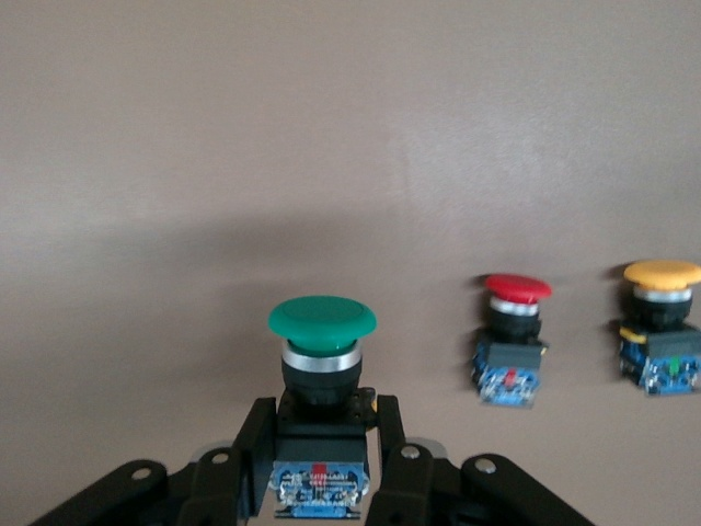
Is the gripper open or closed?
It is closed around an object, with its fingers on either side of it.
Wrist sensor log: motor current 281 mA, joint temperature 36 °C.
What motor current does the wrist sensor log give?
The motor current is 281 mA.
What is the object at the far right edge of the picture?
It is a push button with a yellow-orange mushroom-shaped cap.
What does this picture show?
A black gripper at the bottom of the view is around a green-capped push button, with a red-capped and a yellow-capped push button further right on a plain beige-grey surface.
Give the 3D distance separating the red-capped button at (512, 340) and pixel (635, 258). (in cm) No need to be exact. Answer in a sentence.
The estimated distance from pixel (635, 258) to the red-capped button at (512, 340) is 10 centimetres.
